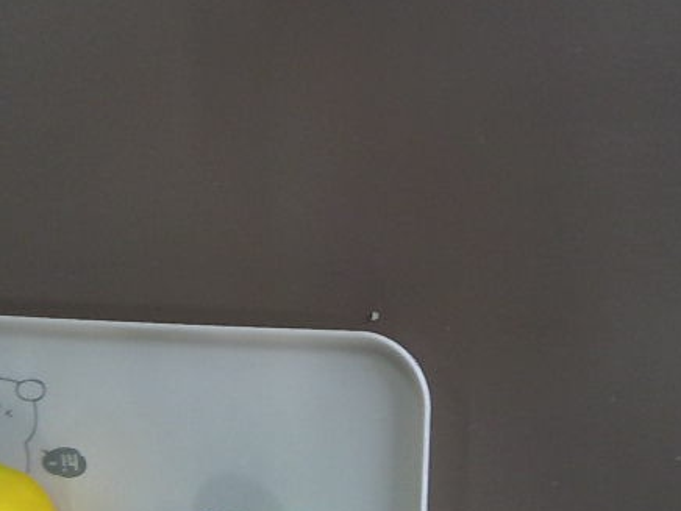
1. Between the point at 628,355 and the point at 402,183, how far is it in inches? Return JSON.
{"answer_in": 5.3}
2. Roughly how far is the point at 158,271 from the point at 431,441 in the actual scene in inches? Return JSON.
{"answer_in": 6.7}
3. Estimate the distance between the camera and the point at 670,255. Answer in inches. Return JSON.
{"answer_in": 12.7}
